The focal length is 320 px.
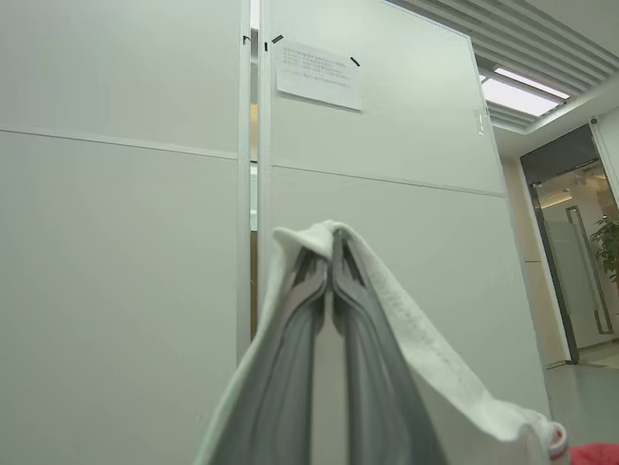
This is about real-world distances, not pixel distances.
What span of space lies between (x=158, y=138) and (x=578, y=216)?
433.2 centimetres

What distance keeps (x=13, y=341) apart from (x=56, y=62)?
0.513 m

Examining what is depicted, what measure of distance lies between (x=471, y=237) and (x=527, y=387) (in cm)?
44.4

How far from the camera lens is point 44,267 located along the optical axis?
1.729 ft

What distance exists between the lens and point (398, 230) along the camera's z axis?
82.9cm

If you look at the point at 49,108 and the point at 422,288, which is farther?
the point at 422,288

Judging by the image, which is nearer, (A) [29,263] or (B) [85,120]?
(A) [29,263]

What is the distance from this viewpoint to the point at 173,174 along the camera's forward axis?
0.636 m

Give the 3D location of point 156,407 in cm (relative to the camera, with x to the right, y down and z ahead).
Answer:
(-26.1, 29.9, 54.3)

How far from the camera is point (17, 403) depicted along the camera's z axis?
0.479 m

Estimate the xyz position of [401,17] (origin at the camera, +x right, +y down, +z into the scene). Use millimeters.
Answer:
(310, -724, 1018)

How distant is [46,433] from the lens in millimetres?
484

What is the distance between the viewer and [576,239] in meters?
3.372

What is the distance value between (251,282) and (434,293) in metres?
0.485

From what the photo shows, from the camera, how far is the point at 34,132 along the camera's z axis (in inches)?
21.93

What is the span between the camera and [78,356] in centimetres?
52.1

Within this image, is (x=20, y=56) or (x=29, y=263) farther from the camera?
(x=20, y=56)

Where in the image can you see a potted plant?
(614,258)
